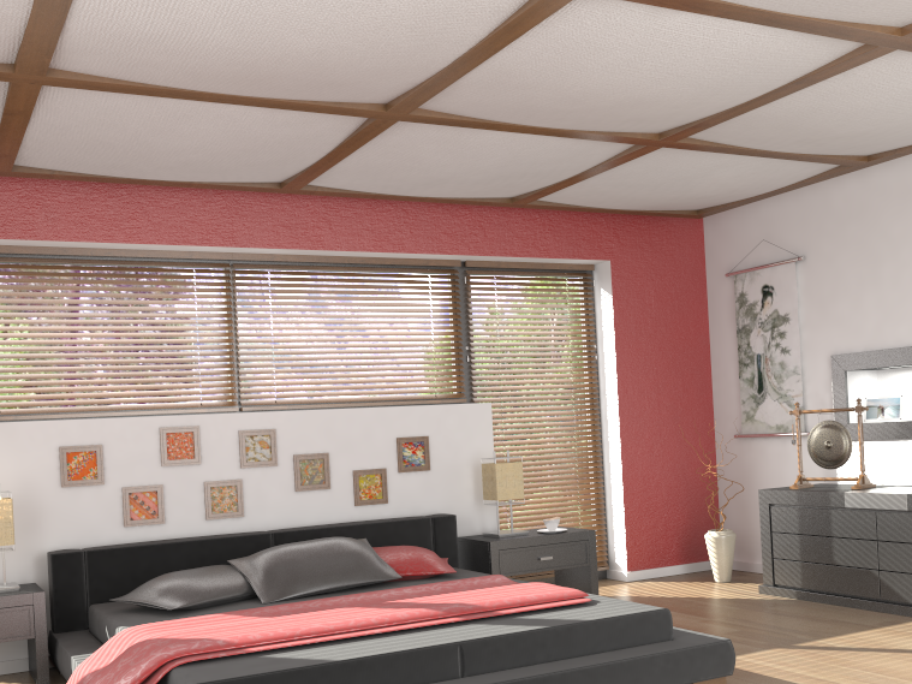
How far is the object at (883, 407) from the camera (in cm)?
621.1
